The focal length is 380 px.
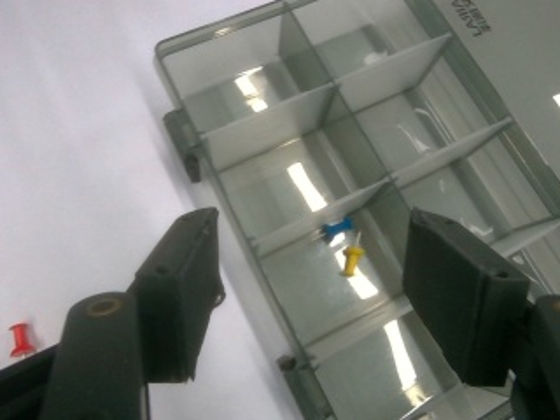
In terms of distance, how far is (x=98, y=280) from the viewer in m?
0.176

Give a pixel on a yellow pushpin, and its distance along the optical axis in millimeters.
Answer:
(352, 259), 180 millimeters

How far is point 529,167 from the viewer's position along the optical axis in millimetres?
171

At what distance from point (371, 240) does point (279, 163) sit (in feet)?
0.198

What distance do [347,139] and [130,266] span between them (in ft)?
0.386

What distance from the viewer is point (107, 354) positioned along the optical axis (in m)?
0.054

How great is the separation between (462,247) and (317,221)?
0.297 feet

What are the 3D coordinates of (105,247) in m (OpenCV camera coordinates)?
(-0.083, 0.018, 0.180)

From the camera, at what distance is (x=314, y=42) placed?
0.700 ft

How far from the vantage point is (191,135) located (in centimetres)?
15.8

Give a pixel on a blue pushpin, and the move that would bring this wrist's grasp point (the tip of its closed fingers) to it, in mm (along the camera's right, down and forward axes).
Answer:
(336, 230), offset (19, 3, 73)

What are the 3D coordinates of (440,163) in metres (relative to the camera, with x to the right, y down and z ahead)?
(0.077, -0.022, 0.184)

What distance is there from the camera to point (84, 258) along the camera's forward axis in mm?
178

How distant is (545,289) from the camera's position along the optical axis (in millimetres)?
189

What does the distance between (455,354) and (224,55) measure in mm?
164

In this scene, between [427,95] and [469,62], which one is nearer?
[469,62]

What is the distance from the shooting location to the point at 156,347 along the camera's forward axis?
0.067 metres

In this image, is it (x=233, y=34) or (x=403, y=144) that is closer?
(x=233, y=34)

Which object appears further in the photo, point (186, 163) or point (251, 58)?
point (251, 58)
